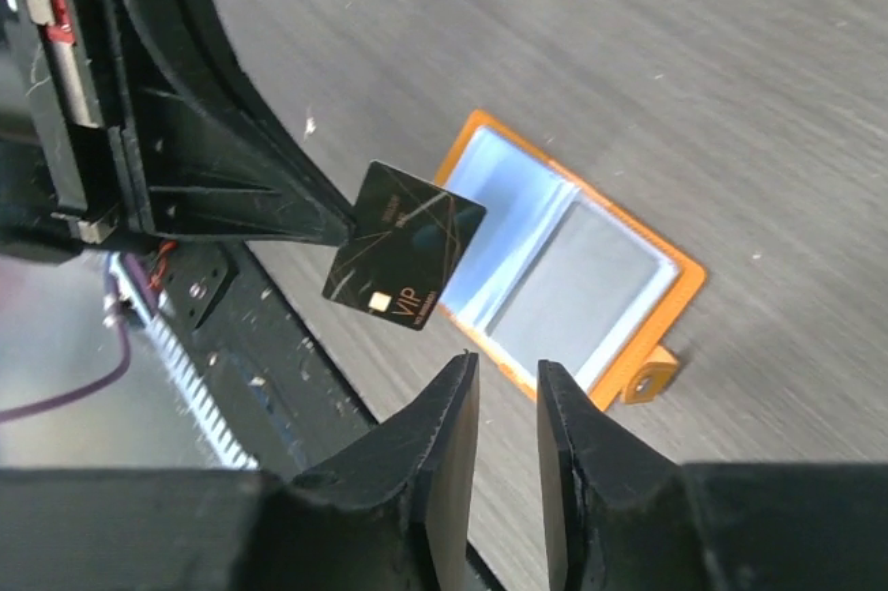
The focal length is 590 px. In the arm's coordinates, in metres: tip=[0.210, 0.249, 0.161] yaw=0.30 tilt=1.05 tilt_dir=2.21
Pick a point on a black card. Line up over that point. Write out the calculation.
Black card: pixel (416, 224)
Where the gripper would land: (659, 360)
Error right in the image ≈ -0.088 m
Error up in the image ≈ 0.059 m
Image right, in the arm's axes = (cos(yaw), sin(yaw)) = (cos(0.30), sin(0.30)) = (0.955, 0.296)
Image up, in the arm's axes = (-sin(yaw), cos(yaw)) = (-0.296, 0.955)
Move = error right * image right + error up * image up = -0.088 * (0.955, 0.296) + 0.059 * (-0.296, 0.955) = (-0.102, 0.030) m
New position = tip + move = (0.210, 0.249) + (-0.102, 0.030) = (0.108, 0.279) m
Distance to move = sqrt((-0.102)^2 + 0.030^2) = 0.106 m
Already lined up (within 0.02 m)? 0.106 >= 0.02, so no
